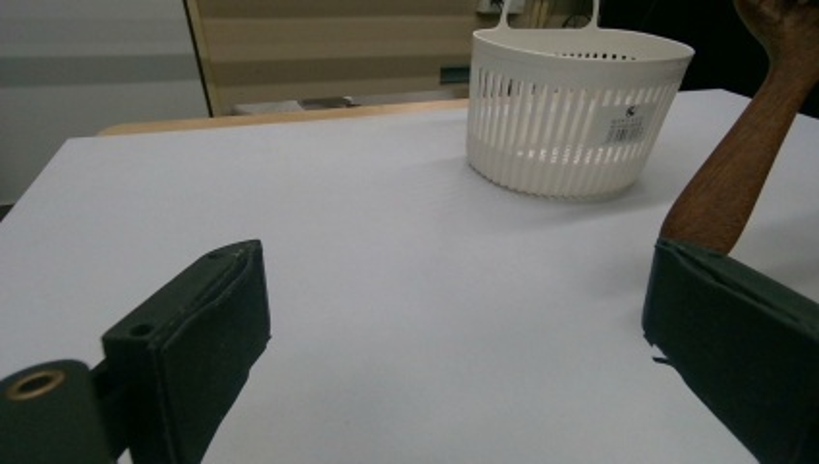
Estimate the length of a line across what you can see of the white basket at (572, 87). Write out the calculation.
Physical size ≈ 14.4 cm
Opposite edges: (471, 59), (653, 138)
Apparent size = √((653 − 471)² + (138 − 59)²) = 198 px
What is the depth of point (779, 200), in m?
0.33
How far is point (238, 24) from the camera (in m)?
1.24
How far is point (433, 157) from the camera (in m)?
0.37
